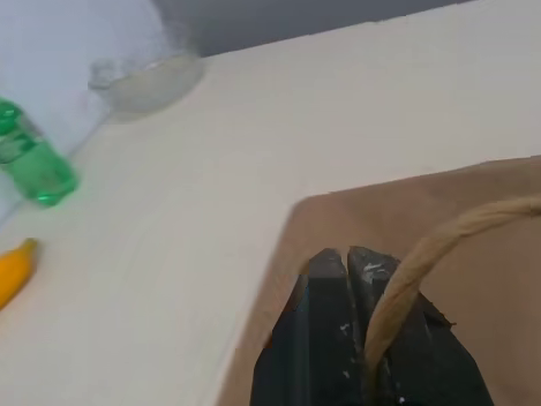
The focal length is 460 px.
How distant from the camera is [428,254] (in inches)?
2.51

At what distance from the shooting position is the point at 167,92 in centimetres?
67.0

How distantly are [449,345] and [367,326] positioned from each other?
12mm

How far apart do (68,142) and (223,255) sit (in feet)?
1.406

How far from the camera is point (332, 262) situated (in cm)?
8.2

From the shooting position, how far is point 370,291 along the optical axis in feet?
0.223

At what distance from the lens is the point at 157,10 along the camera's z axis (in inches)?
32.53

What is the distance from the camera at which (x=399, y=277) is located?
6.6cm

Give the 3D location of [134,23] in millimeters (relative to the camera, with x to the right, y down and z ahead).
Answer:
(-226, -301, 792)

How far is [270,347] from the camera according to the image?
6.7cm

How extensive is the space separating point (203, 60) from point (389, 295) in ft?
2.501

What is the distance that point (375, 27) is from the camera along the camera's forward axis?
0.595 metres

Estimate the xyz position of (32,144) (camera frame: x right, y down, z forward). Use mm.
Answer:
(-269, -66, 543)

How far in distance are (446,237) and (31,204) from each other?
2.088ft

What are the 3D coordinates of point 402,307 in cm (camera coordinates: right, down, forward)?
(1.9, 1.5, 6.4)

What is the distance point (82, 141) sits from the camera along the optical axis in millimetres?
703

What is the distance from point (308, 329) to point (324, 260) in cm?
2.2
